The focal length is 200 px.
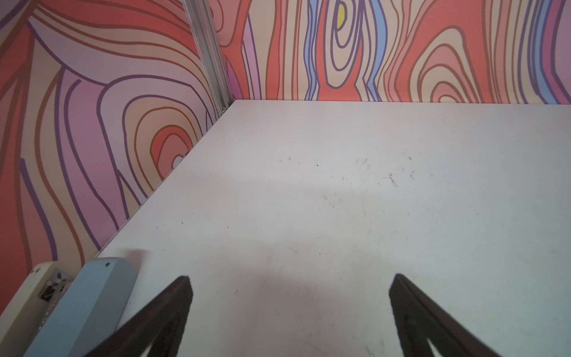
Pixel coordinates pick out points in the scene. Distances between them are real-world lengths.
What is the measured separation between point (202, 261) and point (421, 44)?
466mm

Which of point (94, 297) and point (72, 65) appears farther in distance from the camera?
point (72, 65)

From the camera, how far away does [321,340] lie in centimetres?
14.5

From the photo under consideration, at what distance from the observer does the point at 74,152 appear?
23.6 cm

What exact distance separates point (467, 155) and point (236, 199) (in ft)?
1.007

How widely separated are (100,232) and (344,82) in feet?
1.568

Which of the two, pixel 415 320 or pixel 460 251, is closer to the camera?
pixel 415 320

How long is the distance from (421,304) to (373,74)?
41.9 cm

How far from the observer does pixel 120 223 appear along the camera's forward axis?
0.297 m

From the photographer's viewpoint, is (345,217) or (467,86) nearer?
(345,217)

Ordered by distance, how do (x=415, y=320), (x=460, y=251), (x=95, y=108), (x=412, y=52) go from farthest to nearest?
(x=412, y=52) → (x=95, y=108) → (x=460, y=251) → (x=415, y=320)

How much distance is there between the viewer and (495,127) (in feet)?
0.987

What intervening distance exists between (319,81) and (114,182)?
15.81 inches

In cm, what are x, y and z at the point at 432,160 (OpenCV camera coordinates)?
(19.2, -1.8, 26.3)

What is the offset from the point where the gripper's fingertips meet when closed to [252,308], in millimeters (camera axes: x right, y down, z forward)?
(-28, 51, 69)

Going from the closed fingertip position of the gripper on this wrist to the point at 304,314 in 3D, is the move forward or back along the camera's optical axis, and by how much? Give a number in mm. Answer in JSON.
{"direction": "forward", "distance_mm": 63}

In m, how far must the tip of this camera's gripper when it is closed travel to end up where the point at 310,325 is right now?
0.082

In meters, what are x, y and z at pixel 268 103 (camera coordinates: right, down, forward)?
(-0.040, -0.146, 0.431)

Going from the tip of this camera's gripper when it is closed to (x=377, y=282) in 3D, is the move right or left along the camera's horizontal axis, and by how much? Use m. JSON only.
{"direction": "right", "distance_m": 0.077}

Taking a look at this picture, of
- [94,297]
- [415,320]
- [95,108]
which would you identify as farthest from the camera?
[95,108]

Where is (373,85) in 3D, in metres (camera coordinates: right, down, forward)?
(0.178, -0.173, 0.410)

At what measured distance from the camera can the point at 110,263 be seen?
0.550 ft

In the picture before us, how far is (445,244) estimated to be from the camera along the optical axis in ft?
0.604

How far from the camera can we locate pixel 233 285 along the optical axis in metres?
0.177

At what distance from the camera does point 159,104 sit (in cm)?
33.9

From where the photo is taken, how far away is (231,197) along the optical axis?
25.1 cm

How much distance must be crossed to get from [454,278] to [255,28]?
471mm
